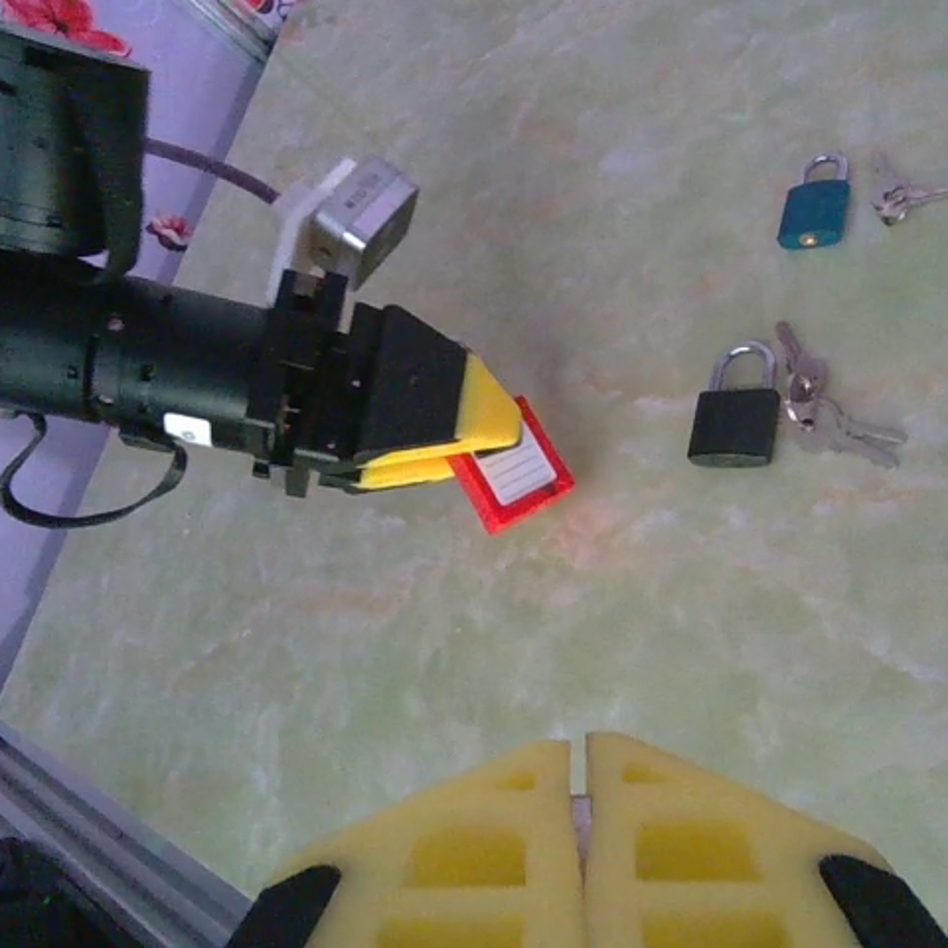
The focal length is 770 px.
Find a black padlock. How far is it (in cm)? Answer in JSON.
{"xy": [737, 419], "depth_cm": 28.9}
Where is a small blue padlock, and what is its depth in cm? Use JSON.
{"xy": [816, 208], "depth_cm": 30.4}
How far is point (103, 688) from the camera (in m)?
0.511
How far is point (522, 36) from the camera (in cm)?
49.5
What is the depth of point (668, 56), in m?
0.404
